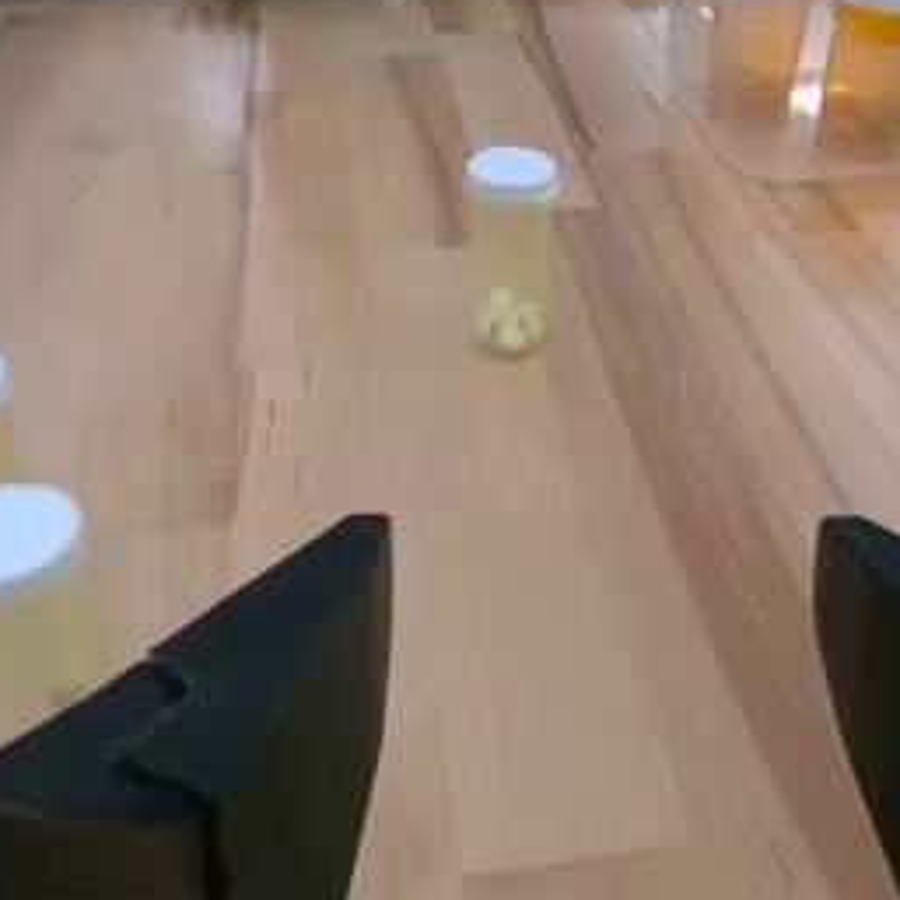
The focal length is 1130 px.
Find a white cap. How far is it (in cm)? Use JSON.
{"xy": [8, 534], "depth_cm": 20.5}
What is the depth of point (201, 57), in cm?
57.2
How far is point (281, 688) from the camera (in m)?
0.07
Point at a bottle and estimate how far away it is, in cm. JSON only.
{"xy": [513, 183], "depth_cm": 32.8}
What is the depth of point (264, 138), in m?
0.49
